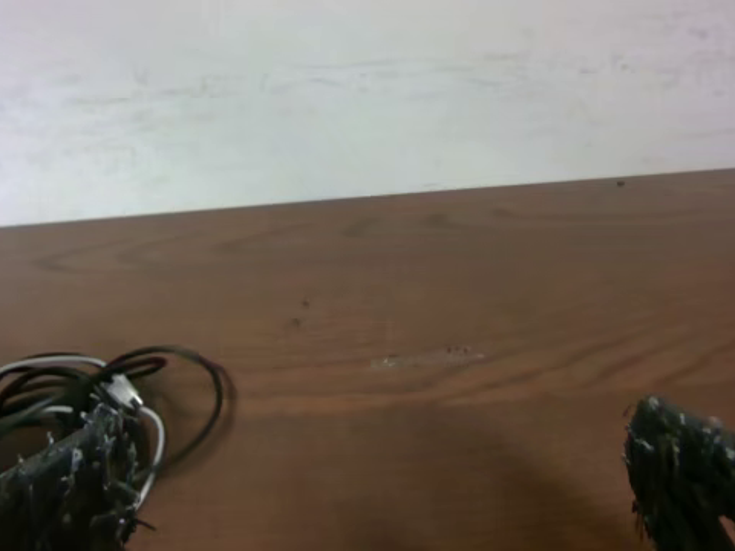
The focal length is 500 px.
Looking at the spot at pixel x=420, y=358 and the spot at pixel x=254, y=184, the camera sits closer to the spot at pixel x=420, y=358.
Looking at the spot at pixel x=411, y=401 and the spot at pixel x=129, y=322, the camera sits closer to the spot at pixel x=411, y=401.
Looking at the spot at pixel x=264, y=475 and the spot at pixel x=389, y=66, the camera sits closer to the spot at pixel x=264, y=475.
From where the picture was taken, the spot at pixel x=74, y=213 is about 23.7 inches away.
